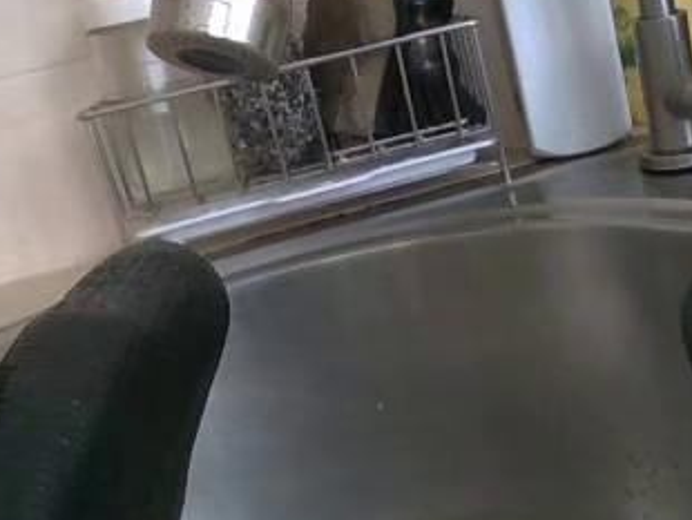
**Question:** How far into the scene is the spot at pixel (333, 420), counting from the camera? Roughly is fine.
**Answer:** The spot at pixel (333, 420) sits about 0.45 m away.

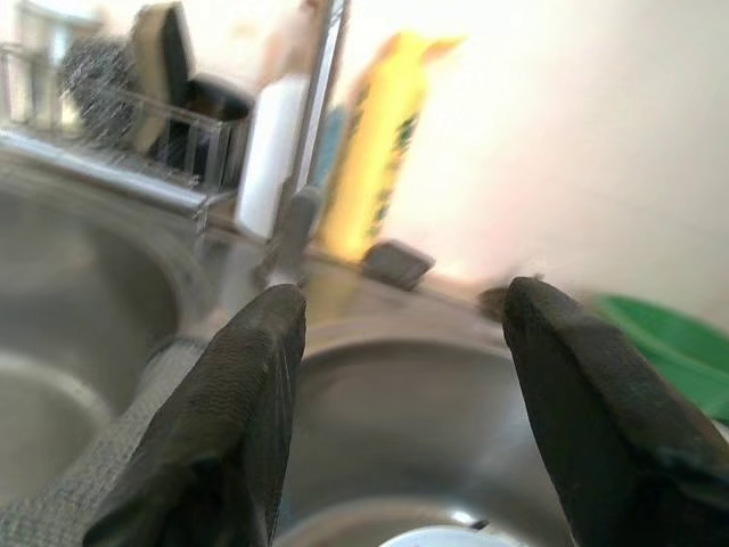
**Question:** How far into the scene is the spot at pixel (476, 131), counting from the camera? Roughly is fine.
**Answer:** The spot at pixel (476, 131) sits about 0.40 m away.

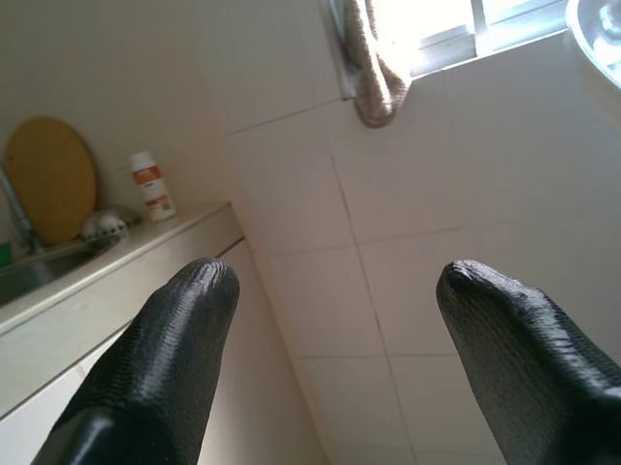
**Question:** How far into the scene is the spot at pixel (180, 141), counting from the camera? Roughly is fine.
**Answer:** The spot at pixel (180, 141) sits about 0.81 m away.

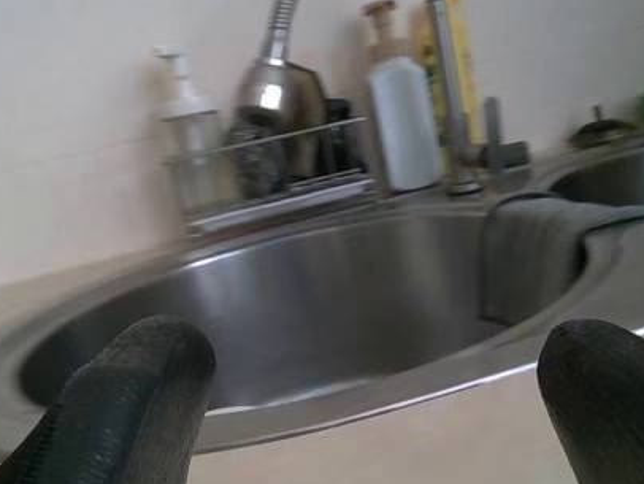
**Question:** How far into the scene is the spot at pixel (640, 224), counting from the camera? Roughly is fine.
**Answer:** The spot at pixel (640, 224) sits about 0.39 m away.

